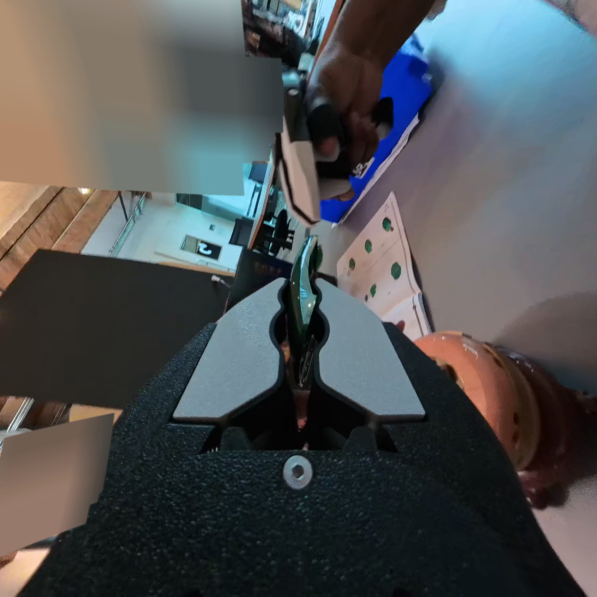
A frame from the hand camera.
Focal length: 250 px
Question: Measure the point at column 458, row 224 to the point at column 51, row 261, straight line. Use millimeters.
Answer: 714

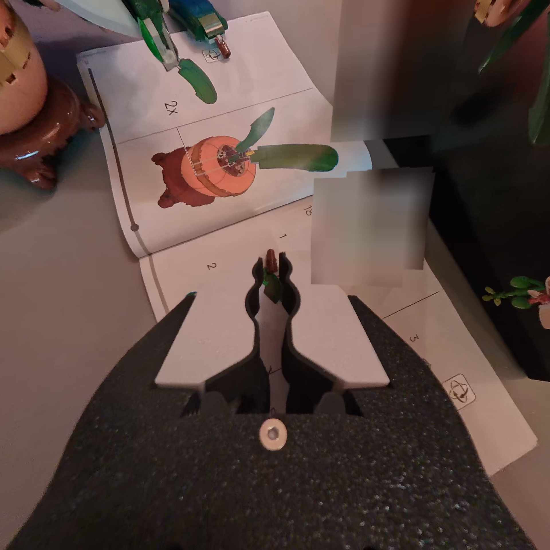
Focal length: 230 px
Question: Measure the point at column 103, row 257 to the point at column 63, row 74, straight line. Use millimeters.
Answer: 168

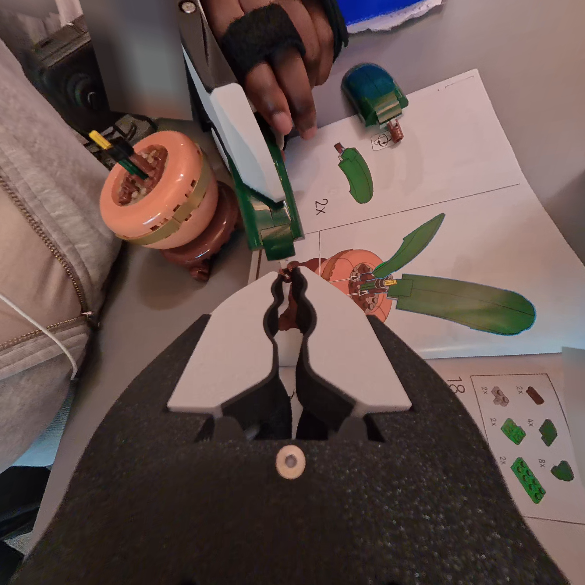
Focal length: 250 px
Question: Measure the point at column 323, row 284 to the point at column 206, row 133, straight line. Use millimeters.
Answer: 264

